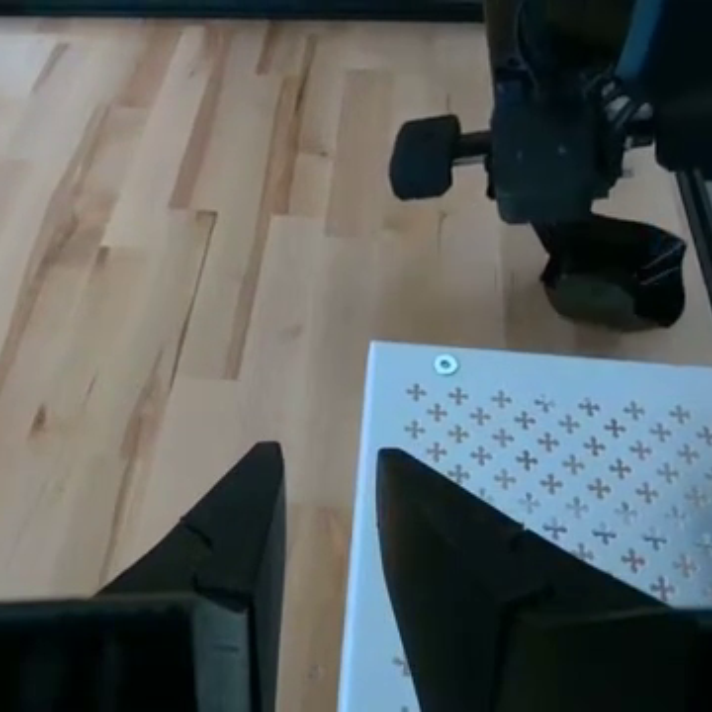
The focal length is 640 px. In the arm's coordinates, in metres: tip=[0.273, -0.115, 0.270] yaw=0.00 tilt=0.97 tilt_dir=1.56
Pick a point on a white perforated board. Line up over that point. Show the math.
White perforated board: at (578, 438)
Where the gripper would land: (292, 701)
Error right in the picture: about 0.100 m
Error up in the picture: about 0.064 m
Picture right, in the arm's axes = (cos(yaw), sin(yaw)) = (cos(0.00), sin(0.00)) = (1.000, 0.000)
Picture up, in the arm's axes = (-sin(yaw), cos(yaw)) = (0.000, 1.000)
Move = error right * picture right + error up * picture up = 0.100 * (1.000, 0.000) + 0.064 * (0.000, 1.000) = (0.100, 0.064) m
New position = tip + move = (0.273, -0.115) + (0.100, 0.064) = (0.373, -0.051) m
Distance to move = sqrt(0.100^2 + 0.064^2) = 0.119 m
Already lined up (within 0.02 m)? 0.119 >= 0.02, so no
